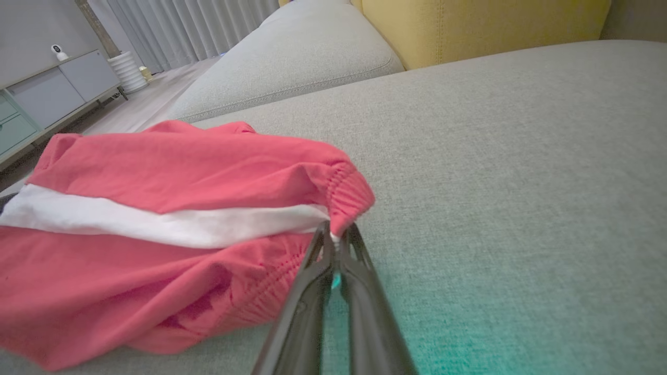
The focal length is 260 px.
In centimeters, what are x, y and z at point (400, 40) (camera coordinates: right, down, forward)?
(14.6, -36.9, 55.8)

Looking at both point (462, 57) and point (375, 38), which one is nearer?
point (462, 57)

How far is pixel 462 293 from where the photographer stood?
0.358 feet

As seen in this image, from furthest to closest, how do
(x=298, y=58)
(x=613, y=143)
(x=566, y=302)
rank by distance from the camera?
(x=298, y=58)
(x=613, y=143)
(x=566, y=302)

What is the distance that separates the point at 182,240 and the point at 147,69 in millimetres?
3901

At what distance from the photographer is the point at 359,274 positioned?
0.076m

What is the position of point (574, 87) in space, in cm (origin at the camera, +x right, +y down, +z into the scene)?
(19.8, -10.0, 20.2)

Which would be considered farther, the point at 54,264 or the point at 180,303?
the point at 54,264

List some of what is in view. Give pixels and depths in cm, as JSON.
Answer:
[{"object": "garment", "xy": [182, 166], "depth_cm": 14.1}]

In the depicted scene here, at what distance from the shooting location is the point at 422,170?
0.163 m

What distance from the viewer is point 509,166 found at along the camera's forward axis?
5.95 inches

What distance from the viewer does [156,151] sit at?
0.485 feet

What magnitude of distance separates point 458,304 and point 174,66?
4.238 meters

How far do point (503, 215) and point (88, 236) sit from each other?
223 mm

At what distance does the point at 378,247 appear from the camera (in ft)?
0.433

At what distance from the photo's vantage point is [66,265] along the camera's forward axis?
13.3 cm

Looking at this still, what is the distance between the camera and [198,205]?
0.407ft

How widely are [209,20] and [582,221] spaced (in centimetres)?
394.6
